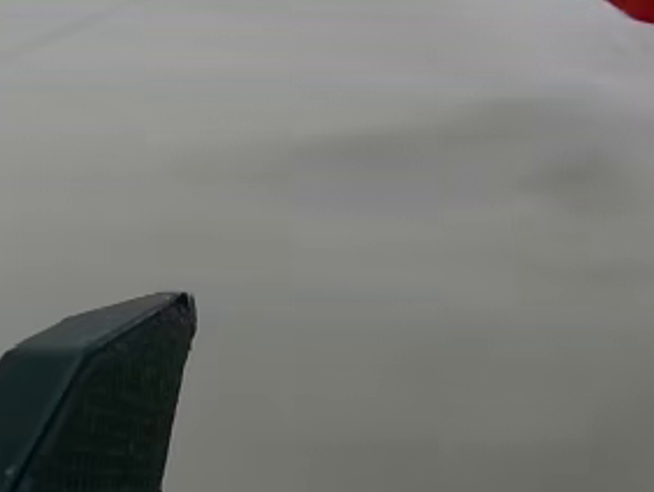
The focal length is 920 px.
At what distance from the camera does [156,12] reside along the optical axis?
409 mm

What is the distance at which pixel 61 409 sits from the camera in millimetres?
71

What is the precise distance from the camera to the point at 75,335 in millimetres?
84

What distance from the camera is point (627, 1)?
0.346m

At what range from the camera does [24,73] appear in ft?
1.141

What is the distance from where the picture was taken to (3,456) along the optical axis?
67 mm

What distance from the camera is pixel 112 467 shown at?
7.9 centimetres
